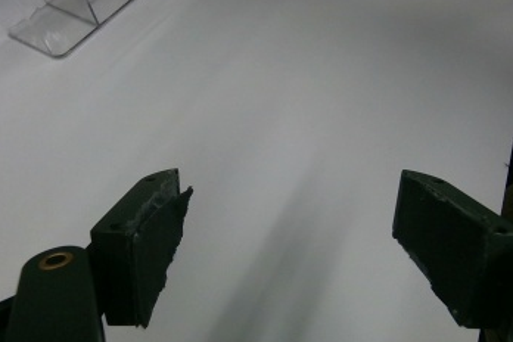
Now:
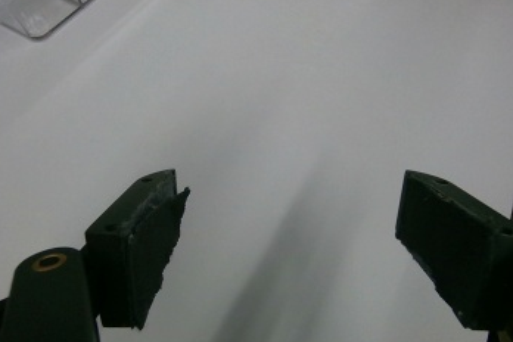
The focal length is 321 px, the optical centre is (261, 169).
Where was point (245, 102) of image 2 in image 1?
[251, 113]
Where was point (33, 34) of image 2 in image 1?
[54, 53]
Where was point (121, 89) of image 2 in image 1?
[136, 102]
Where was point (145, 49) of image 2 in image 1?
[157, 65]
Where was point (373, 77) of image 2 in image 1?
[370, 89]
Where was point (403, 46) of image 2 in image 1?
[397, 60]
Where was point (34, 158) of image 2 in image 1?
[57, 166]
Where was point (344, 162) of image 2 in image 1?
[344, 168]
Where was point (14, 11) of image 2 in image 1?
[36, 31]
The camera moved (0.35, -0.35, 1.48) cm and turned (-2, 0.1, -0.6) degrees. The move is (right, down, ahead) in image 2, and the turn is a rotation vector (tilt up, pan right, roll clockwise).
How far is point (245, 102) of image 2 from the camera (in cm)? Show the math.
In image 1: (251, 113)
Lens distortion: small
Without the rotation = (251, 113) rotated by (2, -0.1, 0.6) degrees = (251, 101)
Shift in x = 251 − 245 = 6 px, too small to triangulate
Estimated depth ≈ 20.8 cm
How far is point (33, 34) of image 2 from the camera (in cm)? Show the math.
In image 1: (54, 53)
Lens distortion: small
Without the rotation = (54, 53) rotated by (2, -0.1, 0.6) degrees = (52, 38)
Shift in x = 52 − 33 = 19 px
Pixels from centre = 52 − 261 = -209 px
Depth = (focal length × move right − pixels from centre × move ahead) / shift = (321 × 0.35 − (-209) × 1.48) / 19 = (112.35 − (-309.32)) / 19 = 421.67 / 19 = 22.2 cm
